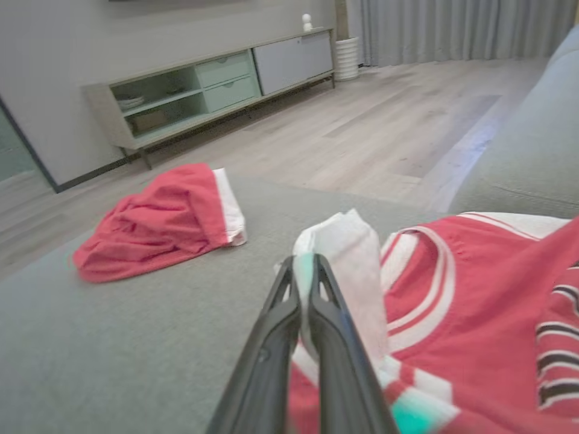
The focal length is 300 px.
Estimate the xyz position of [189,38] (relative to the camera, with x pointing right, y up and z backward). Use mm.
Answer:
(-700, 1246, -2188)

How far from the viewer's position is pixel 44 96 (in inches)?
66.94

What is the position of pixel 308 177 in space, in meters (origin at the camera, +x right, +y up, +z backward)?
(0.084, 0.172, -1.328)

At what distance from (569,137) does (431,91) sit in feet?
6.588

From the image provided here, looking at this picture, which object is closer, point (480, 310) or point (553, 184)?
point (480, 310)

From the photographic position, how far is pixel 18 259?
1237 millimetres

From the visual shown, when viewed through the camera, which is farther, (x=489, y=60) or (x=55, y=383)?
(x=489, y=60)

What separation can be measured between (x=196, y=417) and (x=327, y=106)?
2.414 m

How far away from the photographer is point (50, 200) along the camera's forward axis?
5.826 feet

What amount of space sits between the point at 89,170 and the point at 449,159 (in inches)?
80.65

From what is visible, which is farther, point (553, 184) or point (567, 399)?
point (553, 184)

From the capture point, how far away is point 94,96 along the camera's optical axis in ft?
5.744

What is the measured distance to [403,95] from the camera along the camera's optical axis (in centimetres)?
220.1

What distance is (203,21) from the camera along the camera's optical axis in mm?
2235

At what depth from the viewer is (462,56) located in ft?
9.637

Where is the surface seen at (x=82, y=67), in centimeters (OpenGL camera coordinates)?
(-119.4, 86.3, -179.5)

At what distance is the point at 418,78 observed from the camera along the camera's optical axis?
2.579 meters

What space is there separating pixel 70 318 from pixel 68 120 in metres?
1.991

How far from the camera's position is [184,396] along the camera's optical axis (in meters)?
0.177

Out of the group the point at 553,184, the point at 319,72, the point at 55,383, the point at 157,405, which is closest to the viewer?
the point at 157,405

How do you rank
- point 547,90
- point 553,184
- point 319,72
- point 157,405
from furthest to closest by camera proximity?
point 319,72 → point 547,90 → point 553,184 → point 157,405

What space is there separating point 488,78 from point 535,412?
2.704 meters

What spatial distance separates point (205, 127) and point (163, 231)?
233.2 centimetres
